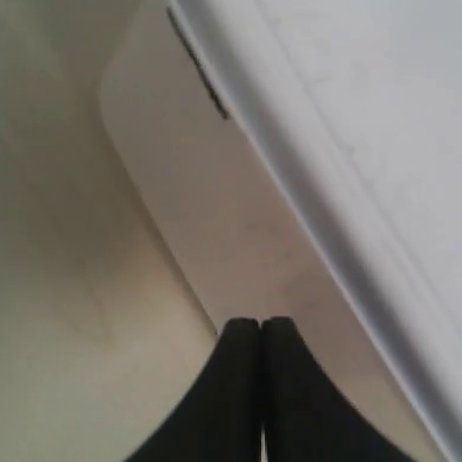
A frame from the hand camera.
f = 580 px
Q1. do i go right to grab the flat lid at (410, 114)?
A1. Yes

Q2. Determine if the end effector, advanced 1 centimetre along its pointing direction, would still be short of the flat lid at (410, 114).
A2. Yes

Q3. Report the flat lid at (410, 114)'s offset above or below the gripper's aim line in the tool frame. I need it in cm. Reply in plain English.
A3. That's 4.7 centimetres up, gripper frame.

